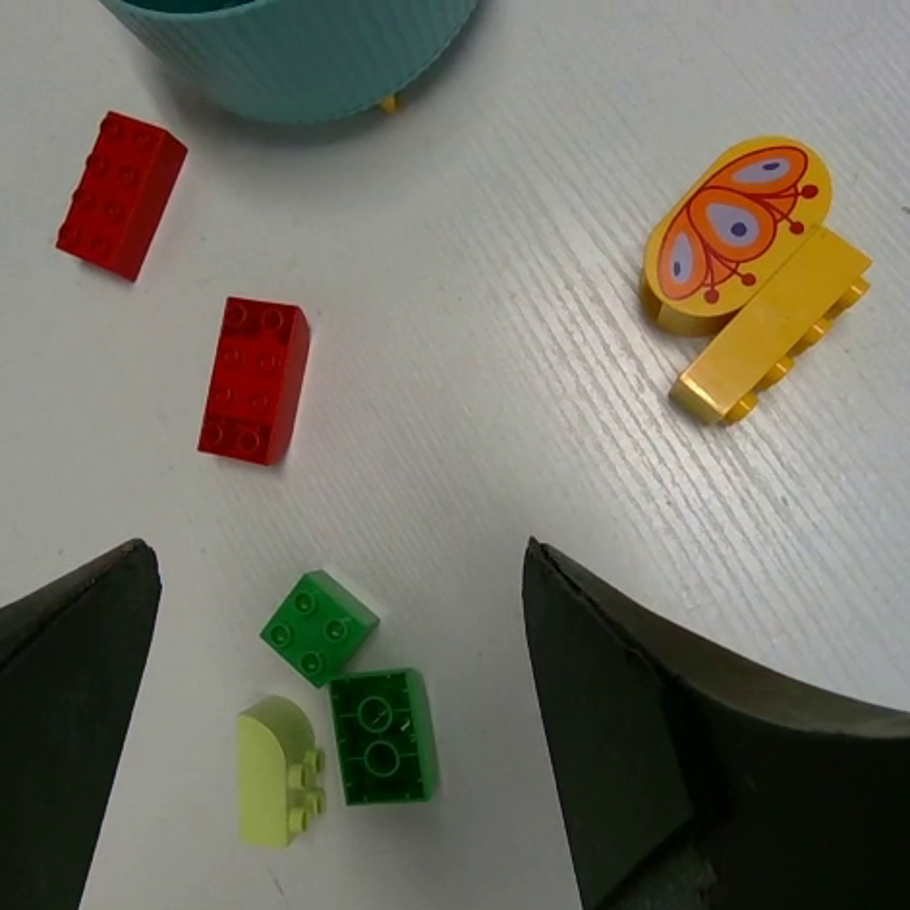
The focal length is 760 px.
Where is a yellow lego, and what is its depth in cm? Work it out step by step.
Pixel: (773, 329)
Edge pixels: (746, 306), (797, 353)
Size in pixels = √((797 − 746)² + (353 − 306)²) = 69 px
True size ≈ 2.1 cm
Depth = focal length × true size ÷ size in pixels = 760 × 2.1 ÷ 69 = 23.1 cm
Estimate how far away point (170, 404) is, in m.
0.329
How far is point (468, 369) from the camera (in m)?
0.293
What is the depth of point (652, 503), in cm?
27.2
